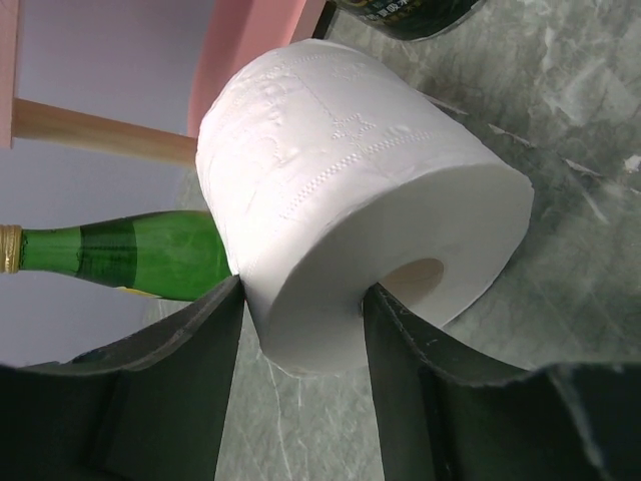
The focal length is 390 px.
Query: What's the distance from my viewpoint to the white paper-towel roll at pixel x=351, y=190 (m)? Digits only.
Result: 0.107
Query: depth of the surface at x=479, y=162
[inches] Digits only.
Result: 4.4
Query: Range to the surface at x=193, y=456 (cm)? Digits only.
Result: 9.3
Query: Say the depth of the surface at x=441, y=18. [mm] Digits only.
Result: 197
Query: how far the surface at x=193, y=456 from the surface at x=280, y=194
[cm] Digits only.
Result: 7.3
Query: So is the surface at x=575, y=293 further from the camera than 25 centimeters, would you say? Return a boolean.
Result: false
